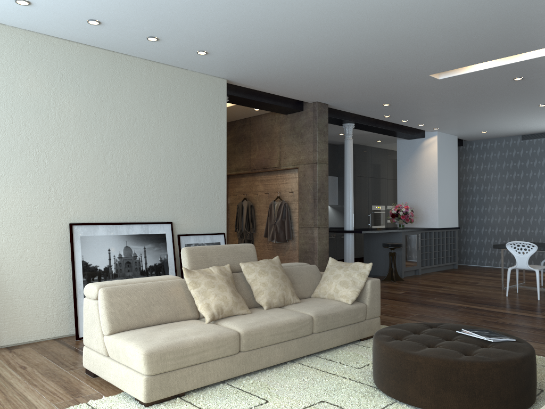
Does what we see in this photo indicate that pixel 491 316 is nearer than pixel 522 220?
Yes

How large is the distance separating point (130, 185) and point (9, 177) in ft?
3.96

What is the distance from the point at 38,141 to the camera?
459cm

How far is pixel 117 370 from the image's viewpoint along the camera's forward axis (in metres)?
3.19

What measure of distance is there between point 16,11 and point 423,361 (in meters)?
4.31

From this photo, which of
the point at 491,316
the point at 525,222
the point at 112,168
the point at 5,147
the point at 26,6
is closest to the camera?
the point at 26,6

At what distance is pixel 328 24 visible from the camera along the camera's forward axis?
442 cm

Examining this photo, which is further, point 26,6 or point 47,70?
point 47,70

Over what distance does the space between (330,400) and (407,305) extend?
3569 mm

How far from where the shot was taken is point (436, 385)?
2828 millimetres

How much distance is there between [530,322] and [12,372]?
5195 mm

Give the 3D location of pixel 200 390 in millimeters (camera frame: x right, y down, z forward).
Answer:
(-490, 1272, 3228)

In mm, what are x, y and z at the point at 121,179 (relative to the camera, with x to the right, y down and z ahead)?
(-1655, -276, 5160)

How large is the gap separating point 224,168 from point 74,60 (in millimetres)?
2159

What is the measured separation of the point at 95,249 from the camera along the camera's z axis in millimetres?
4889

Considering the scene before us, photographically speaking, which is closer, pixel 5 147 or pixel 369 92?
pixel 5 147

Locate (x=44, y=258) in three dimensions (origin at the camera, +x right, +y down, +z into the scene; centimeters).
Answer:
(-222, 53, 461)

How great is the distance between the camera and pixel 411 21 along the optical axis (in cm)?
435

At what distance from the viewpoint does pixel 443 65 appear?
561 centimetres

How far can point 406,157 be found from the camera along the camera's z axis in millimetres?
10588

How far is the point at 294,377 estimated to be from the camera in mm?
3451

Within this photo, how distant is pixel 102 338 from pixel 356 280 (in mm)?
2358

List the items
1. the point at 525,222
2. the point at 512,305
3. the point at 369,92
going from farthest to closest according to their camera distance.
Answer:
the point at 525,222 > the point at 369,92 > the point at 512,305
